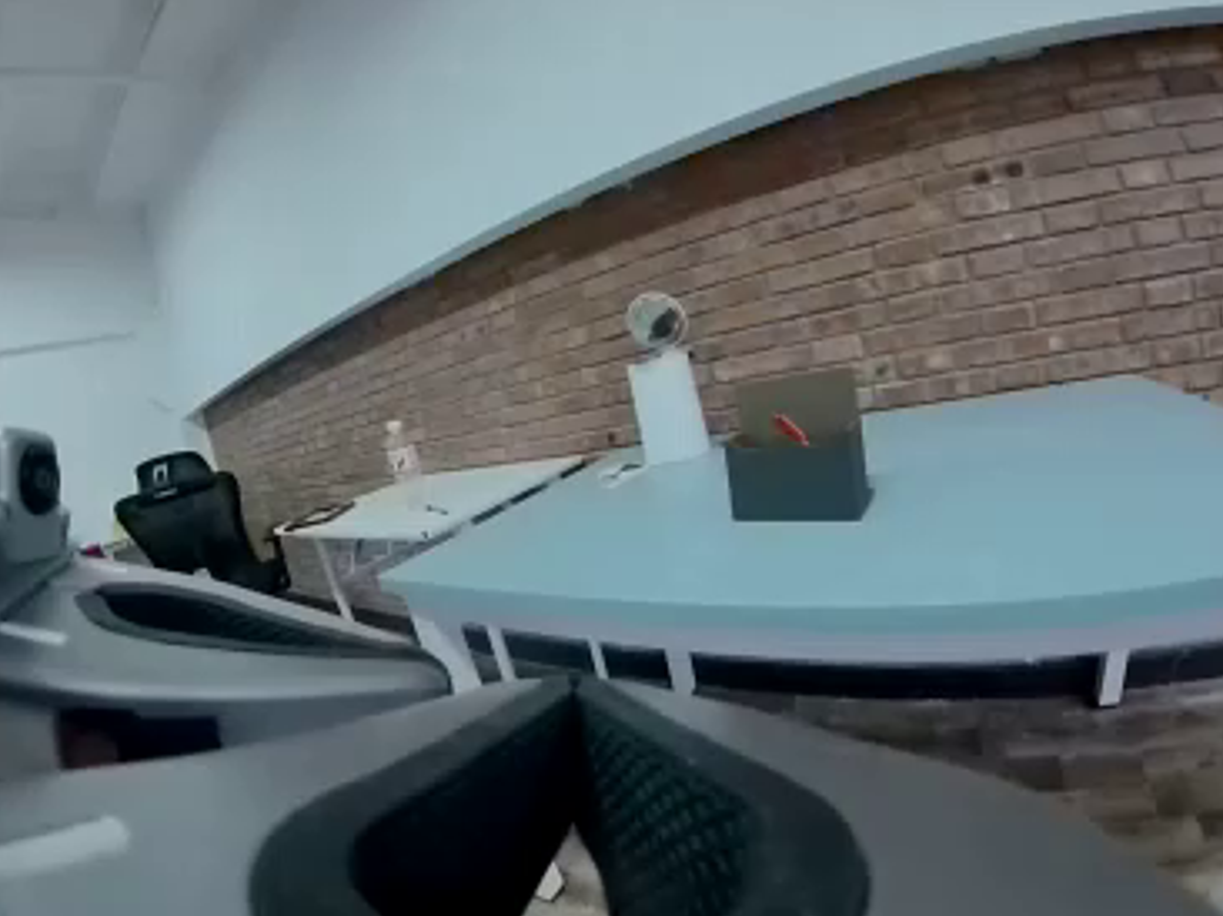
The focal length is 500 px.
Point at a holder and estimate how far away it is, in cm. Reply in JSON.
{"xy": [800, 459], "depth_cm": 53.0}
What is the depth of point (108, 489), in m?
2.85
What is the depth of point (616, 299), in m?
1.26
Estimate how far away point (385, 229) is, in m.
1.51
